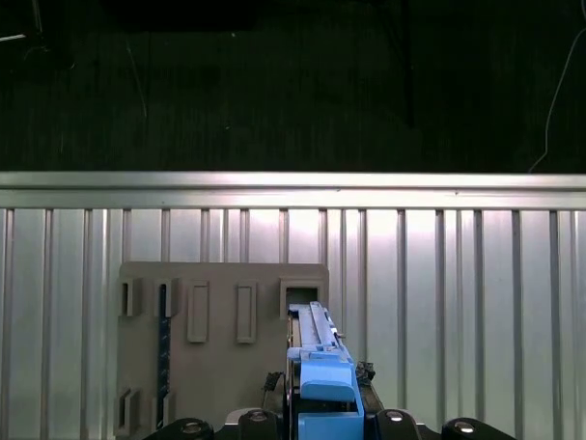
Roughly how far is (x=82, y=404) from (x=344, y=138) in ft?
3.33

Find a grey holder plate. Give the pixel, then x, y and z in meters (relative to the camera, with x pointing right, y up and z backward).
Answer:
(218, 350), at (-0.072, -0.127, -0.367)

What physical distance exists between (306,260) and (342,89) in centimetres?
96.4

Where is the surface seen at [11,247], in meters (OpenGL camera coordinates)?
(-0.285, -0.028, -0.383)

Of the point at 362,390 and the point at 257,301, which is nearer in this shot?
the point at 362,390

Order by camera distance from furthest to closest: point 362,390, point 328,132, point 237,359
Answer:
1. point 328,132
2. point 237,359
3. point 362,390

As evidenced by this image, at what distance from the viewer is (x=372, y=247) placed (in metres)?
0.39

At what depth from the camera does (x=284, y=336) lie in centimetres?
36.9

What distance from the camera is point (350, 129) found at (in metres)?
1.21

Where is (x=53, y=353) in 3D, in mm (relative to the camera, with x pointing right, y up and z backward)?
(-239, -134, -376)

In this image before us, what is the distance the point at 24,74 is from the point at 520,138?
63.16 inches

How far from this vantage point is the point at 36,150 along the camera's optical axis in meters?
1.21

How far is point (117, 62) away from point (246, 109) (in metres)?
0.44

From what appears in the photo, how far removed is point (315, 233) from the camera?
38.6 centimetres

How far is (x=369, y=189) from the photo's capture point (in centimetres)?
38.9

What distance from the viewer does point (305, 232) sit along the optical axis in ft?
1.27

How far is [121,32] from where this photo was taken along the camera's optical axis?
123.0 centimetres

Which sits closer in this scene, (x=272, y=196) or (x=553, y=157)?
(x=272, y=196)
